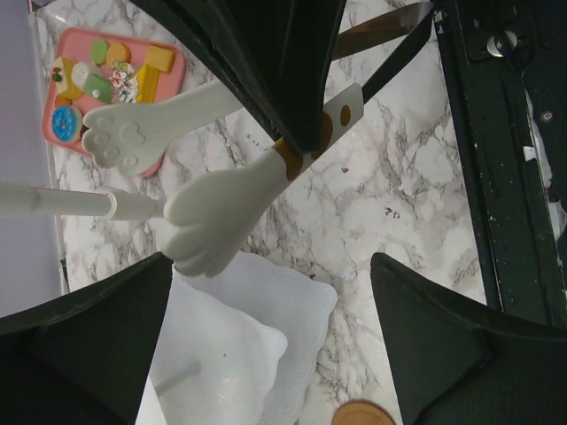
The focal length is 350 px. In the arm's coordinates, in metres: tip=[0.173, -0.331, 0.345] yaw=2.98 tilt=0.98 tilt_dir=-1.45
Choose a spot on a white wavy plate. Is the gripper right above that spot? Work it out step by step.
White wavy plate: pixel (294, 305)
Going straight down, the gripper lands at: (379, 241)
Error right in the image ≈ -0.113 m
Error up in the image ≈ -0.087 m
Image right, in the arm's axes = (cos(yaw), sin(yaw)) = (cos(2.98), sin(2.98)) = (-0.987, 0.161)
Image up, in the arm's axes = (-sin(yaw), cos(yaw)) = (-0.161, -0.987)
Move = error right × image right + error up × image up = -0.113 × (-0.987, 0.161) + (-0.087) × (-0.161, -0.987) = (0.126, 0.068) m
Goal = tip + move = (0.173, -0.331) + (0.126, 0.068) = (0.299, -0.263) m
Distance to move = √(0.126² + 0.068²) = 0.143 m
Lined up (within 0.02 m)? 0.143 ≥ 0.02, so no
